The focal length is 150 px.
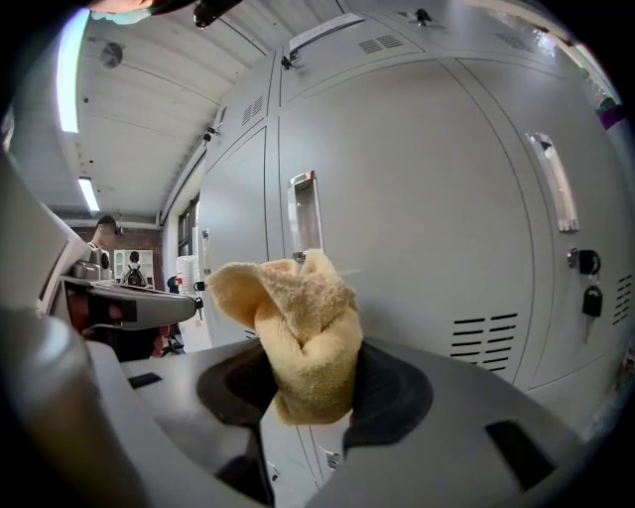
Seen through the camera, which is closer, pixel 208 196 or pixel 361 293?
pixel 361 293

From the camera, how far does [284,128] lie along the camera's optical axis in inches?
7.40

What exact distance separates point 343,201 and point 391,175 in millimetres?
53

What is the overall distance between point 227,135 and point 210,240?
0.905ft

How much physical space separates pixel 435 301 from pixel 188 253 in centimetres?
337.6

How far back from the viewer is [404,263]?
0.387 ft

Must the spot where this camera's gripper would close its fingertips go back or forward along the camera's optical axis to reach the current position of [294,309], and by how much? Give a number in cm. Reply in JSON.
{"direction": "back", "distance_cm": 3.4}

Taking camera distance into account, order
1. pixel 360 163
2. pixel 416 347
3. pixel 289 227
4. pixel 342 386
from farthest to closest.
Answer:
pixel 289 227, pixel 360 163, pixel 416 347, pixel 342 386

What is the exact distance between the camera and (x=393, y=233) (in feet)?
0.402

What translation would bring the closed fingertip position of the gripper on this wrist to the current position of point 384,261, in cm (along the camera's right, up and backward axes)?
(6.7, 5.0, -2.0)

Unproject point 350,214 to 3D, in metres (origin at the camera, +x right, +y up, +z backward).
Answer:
(0.033, 0.043, -0.142)

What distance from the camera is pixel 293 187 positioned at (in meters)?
0.177

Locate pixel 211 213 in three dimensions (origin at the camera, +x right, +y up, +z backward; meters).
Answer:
(-0.242, 0.103, -0.297)

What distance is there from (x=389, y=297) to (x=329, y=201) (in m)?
0.111

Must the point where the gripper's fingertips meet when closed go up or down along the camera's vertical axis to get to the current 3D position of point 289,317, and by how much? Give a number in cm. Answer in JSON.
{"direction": "up", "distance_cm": 2.3}

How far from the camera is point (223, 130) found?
0.305 meters

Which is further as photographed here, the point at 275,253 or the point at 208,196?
the point at 208,196

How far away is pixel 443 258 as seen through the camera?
0.102 metres

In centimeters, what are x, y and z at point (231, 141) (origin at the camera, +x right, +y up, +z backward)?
(-20.0, 27.5, -27.1)

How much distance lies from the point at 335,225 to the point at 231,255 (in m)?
0.200

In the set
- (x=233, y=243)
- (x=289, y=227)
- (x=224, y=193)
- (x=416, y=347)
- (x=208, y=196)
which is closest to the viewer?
(x=416, y=347)

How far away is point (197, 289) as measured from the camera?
29.1cm

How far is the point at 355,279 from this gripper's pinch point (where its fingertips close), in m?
0.065

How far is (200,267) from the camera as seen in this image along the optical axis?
332mm

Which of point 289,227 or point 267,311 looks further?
point 289,227

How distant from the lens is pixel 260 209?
8.17 inches

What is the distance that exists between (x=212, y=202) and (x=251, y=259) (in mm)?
210
